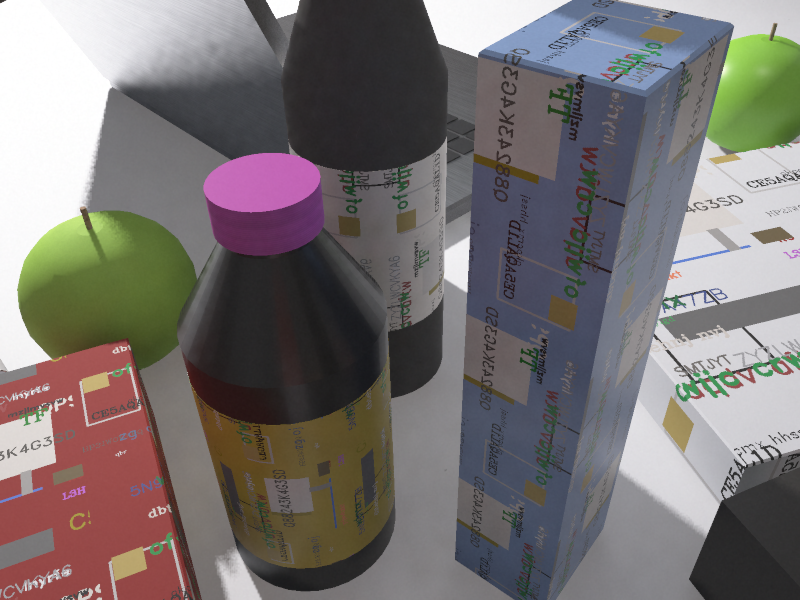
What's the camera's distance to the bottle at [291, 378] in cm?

19.8 centimetres

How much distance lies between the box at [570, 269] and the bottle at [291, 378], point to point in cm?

7.9 centimetres

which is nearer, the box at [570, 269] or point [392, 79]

The box at [570, 269]

